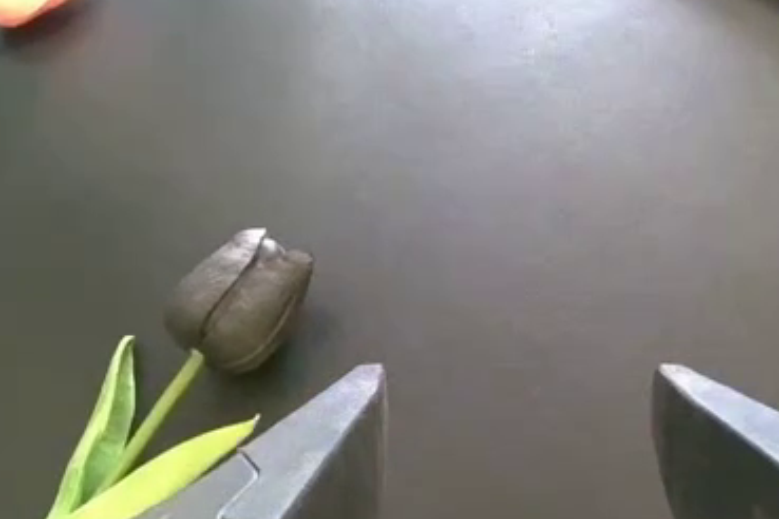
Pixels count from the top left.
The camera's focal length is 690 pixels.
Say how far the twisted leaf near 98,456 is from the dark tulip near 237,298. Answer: The real-world distance between the twisted leaf near 98,456 and the dark tulip near 237,298 is approximately 62 mm.
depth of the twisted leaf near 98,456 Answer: The twisted leaf near 98,456 has a depth from the camera of 201 mm.
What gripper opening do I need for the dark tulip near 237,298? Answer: The breadth of the dark tulip near 237,298 is about 33 mm.
